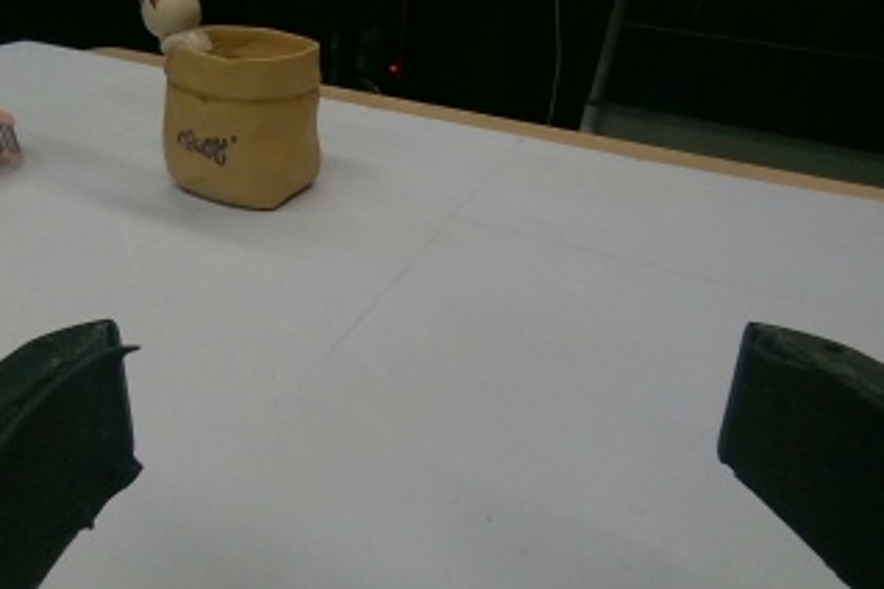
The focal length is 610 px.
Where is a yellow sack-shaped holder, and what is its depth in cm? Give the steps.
Location: (243, 151)
Edges: (165, 116), (315, 116)
Apparent size = 315 - 165 = 150 px
Actual size ≈ 7.7 cm
Depth = focal length * actual size / apparent size = 610 * 7.7 / 150 = 31.3 cm
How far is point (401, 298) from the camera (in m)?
0.260
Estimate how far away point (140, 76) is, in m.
0.516
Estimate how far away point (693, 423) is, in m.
0.205
